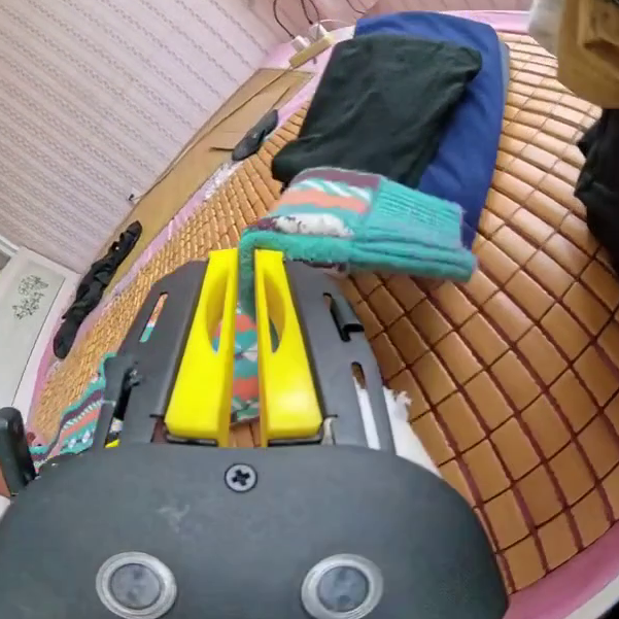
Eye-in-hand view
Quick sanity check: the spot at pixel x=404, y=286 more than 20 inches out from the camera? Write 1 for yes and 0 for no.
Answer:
0
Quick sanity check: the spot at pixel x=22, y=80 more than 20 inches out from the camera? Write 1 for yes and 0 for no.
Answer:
1
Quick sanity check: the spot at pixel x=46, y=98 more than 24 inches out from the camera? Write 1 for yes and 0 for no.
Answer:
1
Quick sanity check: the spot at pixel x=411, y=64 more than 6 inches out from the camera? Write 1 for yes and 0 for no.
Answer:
1
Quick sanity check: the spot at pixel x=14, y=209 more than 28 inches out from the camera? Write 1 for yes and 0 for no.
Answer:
1
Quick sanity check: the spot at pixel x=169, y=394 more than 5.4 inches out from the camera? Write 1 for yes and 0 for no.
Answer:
0
